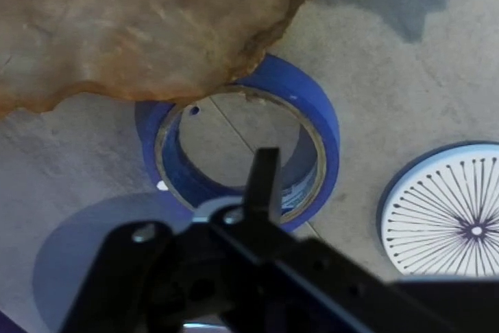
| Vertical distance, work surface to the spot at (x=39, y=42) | 3 cm |
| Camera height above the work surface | 22 cm |
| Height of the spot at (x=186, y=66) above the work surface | 4 cm |
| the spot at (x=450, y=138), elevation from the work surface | 0 cm |
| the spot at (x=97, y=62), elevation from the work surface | 4 cm |
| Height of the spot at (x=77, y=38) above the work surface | 3 cm |
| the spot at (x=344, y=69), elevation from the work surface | 0 cm |
